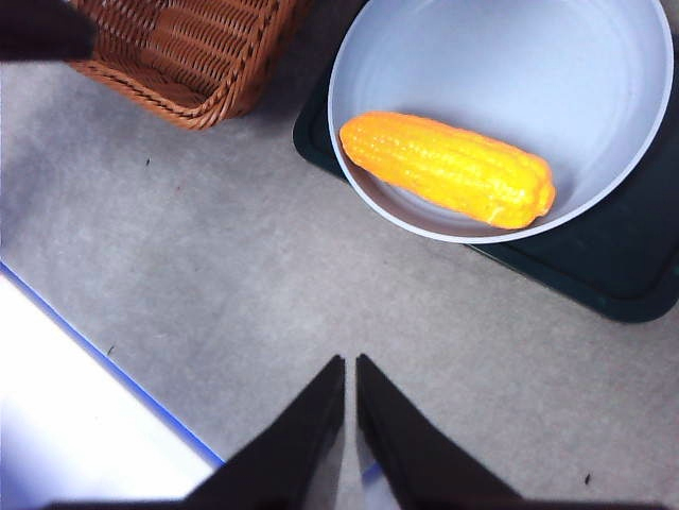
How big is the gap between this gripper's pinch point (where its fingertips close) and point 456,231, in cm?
18.3

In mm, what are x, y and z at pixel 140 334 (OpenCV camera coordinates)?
(-164, 64, 379)

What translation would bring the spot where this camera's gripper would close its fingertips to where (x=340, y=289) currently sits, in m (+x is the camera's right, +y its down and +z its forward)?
(-0.006, -0.005, 0.206)

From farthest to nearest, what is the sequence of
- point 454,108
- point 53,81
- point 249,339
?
point 53,81, point 249,339, point 454,108

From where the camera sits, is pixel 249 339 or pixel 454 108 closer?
pixel 454 108

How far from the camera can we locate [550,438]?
0.887 feet

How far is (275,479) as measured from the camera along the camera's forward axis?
6.9 cm

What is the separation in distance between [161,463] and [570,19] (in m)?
0.409

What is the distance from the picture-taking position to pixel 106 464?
1.206ft

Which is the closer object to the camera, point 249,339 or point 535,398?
point 535,398

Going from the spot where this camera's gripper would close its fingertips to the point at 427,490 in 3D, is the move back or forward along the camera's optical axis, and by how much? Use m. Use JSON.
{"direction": "back", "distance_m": 0.057}

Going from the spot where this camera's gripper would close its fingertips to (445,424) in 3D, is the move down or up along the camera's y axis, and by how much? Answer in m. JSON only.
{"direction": "down", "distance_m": 0.074}

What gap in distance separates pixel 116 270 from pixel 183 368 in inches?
4.23

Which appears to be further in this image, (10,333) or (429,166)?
(10,333)

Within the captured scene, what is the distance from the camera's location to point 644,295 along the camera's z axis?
0.263m

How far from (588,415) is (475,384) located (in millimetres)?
61

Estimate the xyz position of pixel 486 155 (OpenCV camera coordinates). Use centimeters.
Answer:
(7.5, -5.3, 26.0)

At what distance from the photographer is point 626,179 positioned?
0.279 metres

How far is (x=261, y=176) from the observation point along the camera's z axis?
36.8cm

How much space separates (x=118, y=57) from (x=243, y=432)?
0.322m

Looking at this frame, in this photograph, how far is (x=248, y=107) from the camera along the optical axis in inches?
14.45

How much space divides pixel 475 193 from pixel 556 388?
0.395ft

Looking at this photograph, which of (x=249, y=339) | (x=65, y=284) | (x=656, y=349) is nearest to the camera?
(x=656, y=349)

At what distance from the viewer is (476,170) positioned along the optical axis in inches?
10.22

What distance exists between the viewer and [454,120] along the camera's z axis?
0.319m

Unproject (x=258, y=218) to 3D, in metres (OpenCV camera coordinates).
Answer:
(-0.068, -0.027, 0.362)

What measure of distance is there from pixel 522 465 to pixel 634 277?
0.123m
